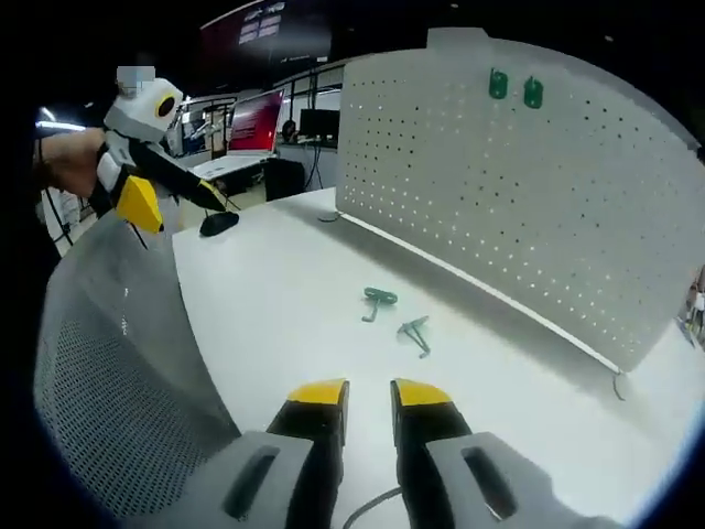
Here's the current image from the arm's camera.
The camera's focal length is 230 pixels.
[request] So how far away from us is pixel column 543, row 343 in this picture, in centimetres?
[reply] Approx. 25.4cm.
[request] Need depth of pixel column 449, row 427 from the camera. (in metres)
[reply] Approx. 0.065m.
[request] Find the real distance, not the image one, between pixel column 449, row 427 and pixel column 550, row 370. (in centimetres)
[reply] Approx. 27.0cm.
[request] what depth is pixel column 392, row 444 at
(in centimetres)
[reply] Approx. 15.7cm.
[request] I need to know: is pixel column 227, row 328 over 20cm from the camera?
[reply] Yes.
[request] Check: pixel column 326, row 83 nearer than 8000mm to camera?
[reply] Yes.
